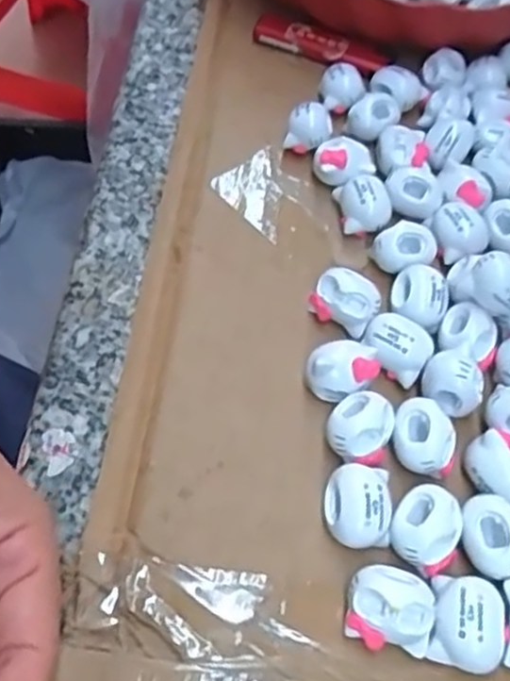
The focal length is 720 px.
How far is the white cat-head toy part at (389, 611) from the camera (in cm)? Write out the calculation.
Endpoints: (377, 564), (377, 651)
Actual size ≈ 2.7 cm
Size in the image = 651 − 564 = 87 px
Distance from the camera = focal length × actual size ÷ size in the image = 720 × 2.7 ÷ 87 = 22.3 cm
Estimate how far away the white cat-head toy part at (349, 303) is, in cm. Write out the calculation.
Endpoints: (317, 280), (379, 312)
Actual size ≈ 2.8 cm
Size in the image = √((379 − 317)² + (312 − 280)²) = 70 px
Distance from the camera = focal length × actual size ÷ size in the image = 720 × 2.8 ÷ 70 = 28.8 cm
